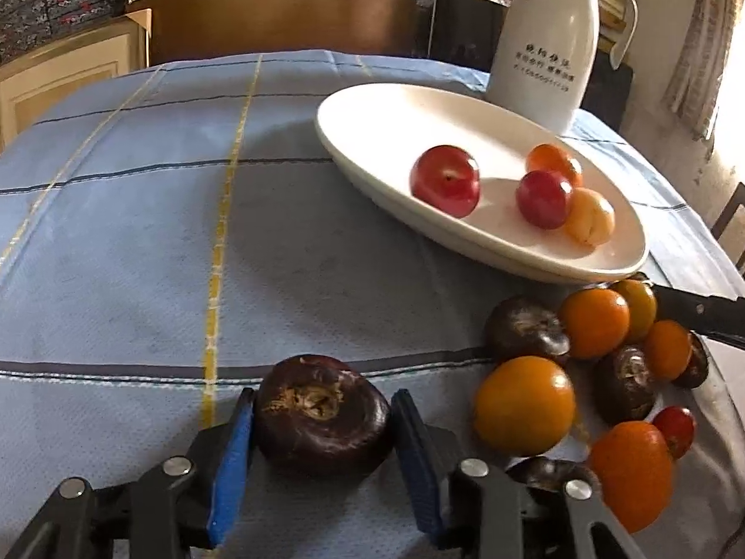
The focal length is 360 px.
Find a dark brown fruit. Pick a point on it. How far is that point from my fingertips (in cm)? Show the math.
Where the fingertips would meet: at (323, 404), depth ~ 13.1 cm
Dark brown fruit: at (321, 417), depth ~ 10.6 cm
Ahead = object depth - fingertip depth = 10.6 - 13.1 = -2.5 cm
Right of the fingertips ~ -0.1 cm
Down from the fingertips ~ -0.2 cm
Straight-line distance = sqrt(ahead**2 + right**2 + down**2) = sqrt((-2.5)**2 + (-0.1)**2 + (-0.2)**2) = 2.5 cm
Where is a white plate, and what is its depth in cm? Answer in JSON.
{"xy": [373, 131], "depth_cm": 25.8}
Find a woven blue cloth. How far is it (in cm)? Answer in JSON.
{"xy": [50, 345], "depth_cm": 13.4}
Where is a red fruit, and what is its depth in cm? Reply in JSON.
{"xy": [445, 173], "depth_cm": 16.7}
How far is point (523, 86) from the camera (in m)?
0.354
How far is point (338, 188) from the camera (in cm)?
22.3
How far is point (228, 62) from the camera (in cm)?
44.3
